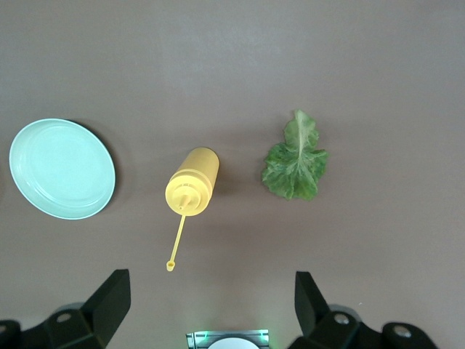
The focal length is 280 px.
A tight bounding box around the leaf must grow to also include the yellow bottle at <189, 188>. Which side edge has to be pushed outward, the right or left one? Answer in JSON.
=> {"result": "left"}
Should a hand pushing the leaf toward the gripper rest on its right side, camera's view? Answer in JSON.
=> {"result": "yes"}
